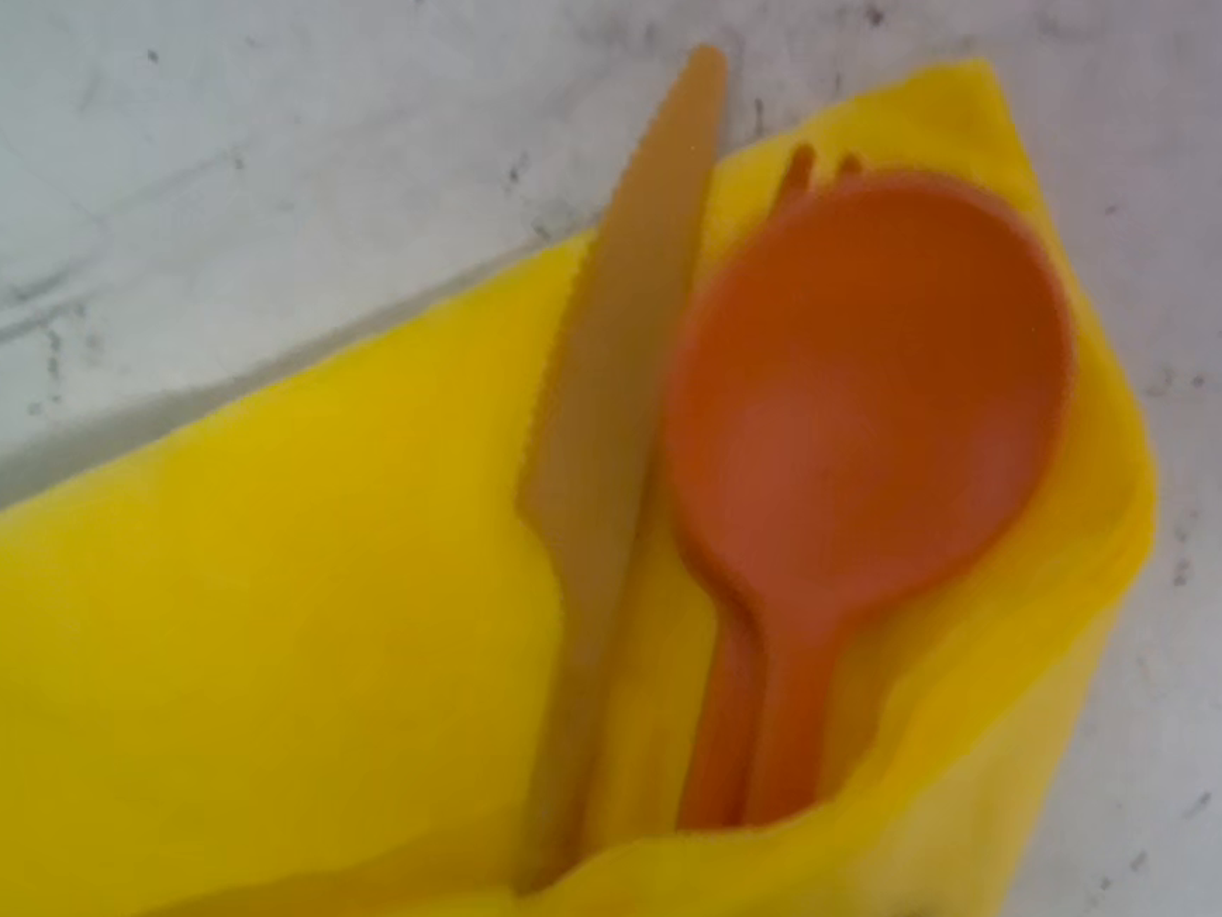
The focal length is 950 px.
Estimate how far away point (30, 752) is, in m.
0.109
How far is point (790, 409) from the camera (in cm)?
10.1
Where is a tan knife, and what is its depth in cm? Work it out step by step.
Position in the image: (620, 390)
Edge pixels: (525, 448), (648, 473)
Size in the image = sqrt((648 - 525)**2 + (473 - 448)**2) = 126 px
Actual size ~ 1.4 cm
Depth = focal length * actual size / size in the image = 950 * 1.4 / 126 = 10.6 cm
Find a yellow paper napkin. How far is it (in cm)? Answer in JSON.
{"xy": [225, 710], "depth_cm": 11.0}
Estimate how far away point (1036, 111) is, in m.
0.111
